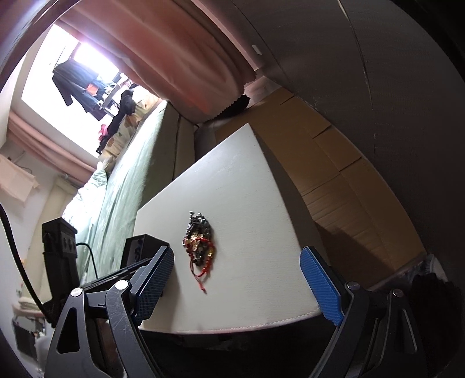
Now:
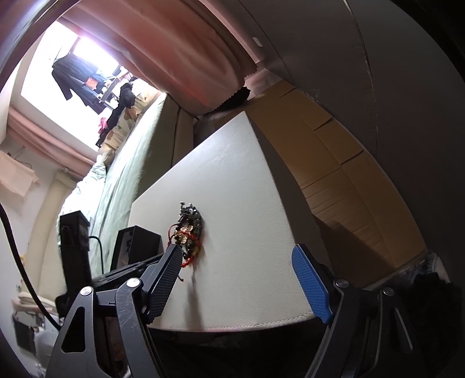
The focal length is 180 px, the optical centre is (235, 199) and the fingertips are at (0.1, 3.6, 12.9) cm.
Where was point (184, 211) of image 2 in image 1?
[194, 220]
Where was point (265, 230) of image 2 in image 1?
[272, 237]
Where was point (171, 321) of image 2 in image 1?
[181, 324]
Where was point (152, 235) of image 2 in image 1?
[161, 244]
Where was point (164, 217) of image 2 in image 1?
[174, 226]
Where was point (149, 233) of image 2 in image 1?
[159, 241]
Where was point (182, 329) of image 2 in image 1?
[189, 332]
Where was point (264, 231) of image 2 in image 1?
[271, 238]
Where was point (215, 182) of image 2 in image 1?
[223, 192]
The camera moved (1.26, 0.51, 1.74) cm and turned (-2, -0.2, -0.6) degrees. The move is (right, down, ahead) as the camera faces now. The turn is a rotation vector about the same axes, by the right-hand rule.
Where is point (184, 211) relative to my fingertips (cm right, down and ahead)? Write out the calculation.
Match in image 1: (194, 220)
Lens distortion: small
Corrected for the turn = (194, 220) rotated by (2, 0.2, 0.6) degrees = (195, 213)
Shift in x = 195 - 184 = 11 px
Pixels from centre = 195 - 235 = -40 px
Depth = (focal length · move right - pixels from centre · move ahead) / shift = (180 · 1.26 - (-40) · 1.74) / 11 = (226.8 - (-69.6)) / 11 = 296.4 / 11 = 26.9 cm
Right of the camera = (x - centre x) · depth / focal length = (184 - 235) · 26.9 / 180 = -7.6 cm
Down from the camera = (y - centre y) · depth / focal length = (211 - 199) · 26.9 / 180 = 1.8 cm
Offset = (right, down, depth) - fingertips = (-7.6, 1.8, 26.9) - (0.1, 3.6, 12.9) = (-7.7, -1.8, 14.0) cm
Between the fingers? no
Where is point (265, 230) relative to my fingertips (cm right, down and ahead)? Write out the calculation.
Match in image 1: (272, 237)
Lens distortion: small
Corrected for the turn = (272, 237) rotated by (2, 0.2, 0.6) degrees = (272, 231)
Shift in x = 272 - 265 = 7 px, too small to triangulate
Depth by eye ≈ 19.7 cm
Right of the camera = (x - centre x) · depth / focal length = (265 - 235) · 19.7 / 180 = 3.3 cm
Down from the camera = (y - centre y) · depth / focal length = (230 - 199) · 19.7 / 180 = 3.4 cm
Offset = (right, down, depth) - fingertips = (3.3, 3.4, 19.7) - (0.1, 3.6, 12.9) = (3.2, -0.2, 6.8) cm
Between the fingers? no
